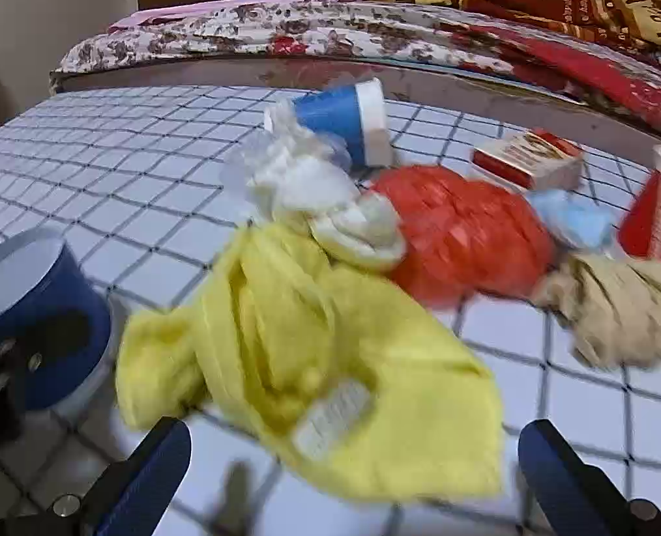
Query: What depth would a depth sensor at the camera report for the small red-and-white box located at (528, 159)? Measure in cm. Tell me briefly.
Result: Somewhere near 24.8 centimetres.
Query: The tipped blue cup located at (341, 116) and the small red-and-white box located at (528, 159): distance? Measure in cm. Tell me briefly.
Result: ~13.2 centimetres
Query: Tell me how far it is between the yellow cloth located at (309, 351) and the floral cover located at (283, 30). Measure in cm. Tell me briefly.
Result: Straight line: 53.9 centimetres.
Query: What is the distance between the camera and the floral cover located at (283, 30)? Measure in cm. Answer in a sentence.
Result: It's roughly 50.8 centimetres from the lens.
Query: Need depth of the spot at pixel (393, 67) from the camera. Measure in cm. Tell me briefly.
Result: About 47.0 centimetres from the camera.
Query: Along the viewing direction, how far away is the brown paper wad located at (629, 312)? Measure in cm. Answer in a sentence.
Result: I'd say 14.1 centimetres.
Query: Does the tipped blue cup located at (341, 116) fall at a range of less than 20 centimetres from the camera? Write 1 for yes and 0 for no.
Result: 0
